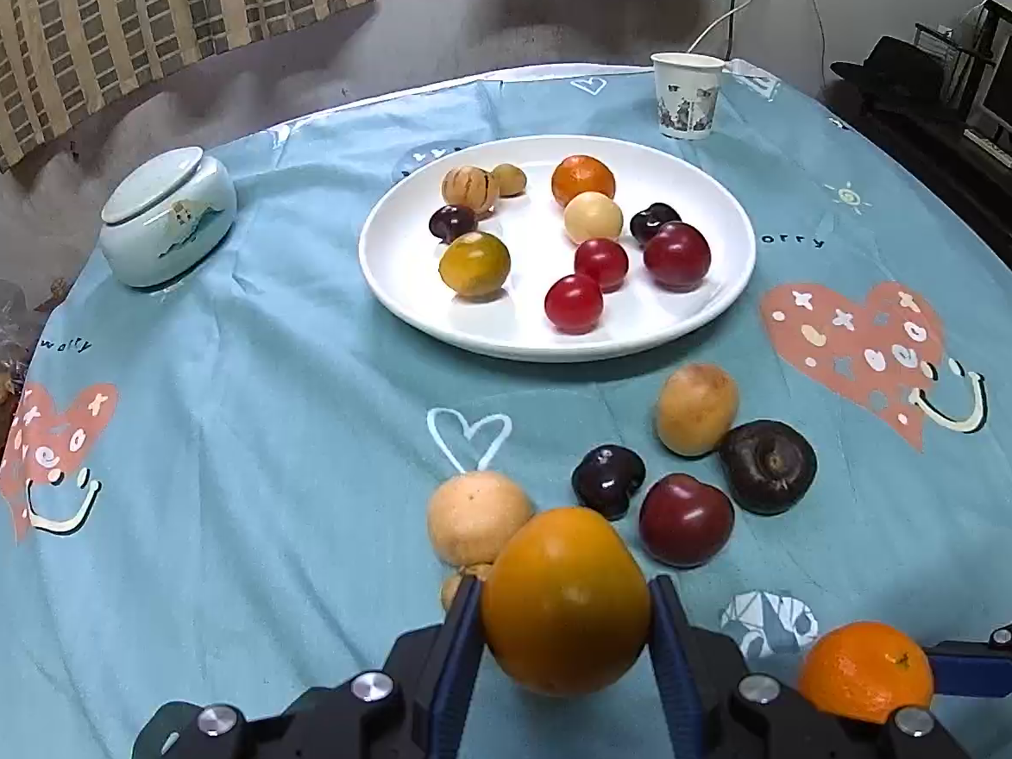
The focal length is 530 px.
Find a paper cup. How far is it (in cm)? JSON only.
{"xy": [685, 78], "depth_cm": 39.0}
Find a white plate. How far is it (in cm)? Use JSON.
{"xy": [398, 253], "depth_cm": 32.1}
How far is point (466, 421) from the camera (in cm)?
26.7
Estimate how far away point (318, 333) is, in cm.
29.7
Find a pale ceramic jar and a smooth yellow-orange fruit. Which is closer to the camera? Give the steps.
Pale ceramic jar: at (172, 210), depth ≈ 30.2 cm
Smooth yellow-orange fruit: at (565, 596), depth ≈ 10.2 cm
Compare the depths: 10.2 < 30.2
Answer: smooth yellow-orange fruit
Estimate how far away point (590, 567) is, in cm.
10.5
